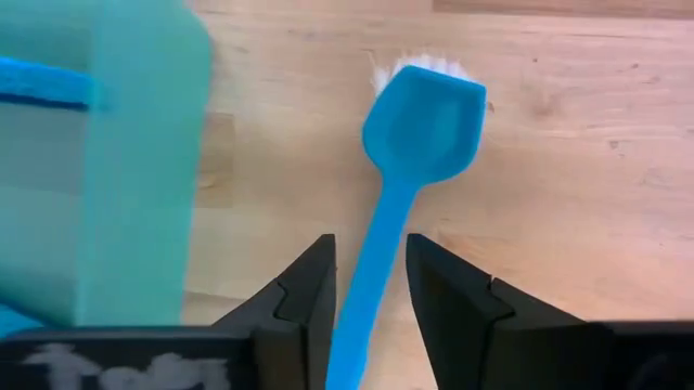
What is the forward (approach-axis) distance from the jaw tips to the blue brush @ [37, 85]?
Roughly 0.03 metres ahead of the tips.
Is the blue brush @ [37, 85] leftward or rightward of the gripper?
Should be left.
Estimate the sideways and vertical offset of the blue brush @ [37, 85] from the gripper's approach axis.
Shift 0.12 metres to the left and 0.05 metres up.
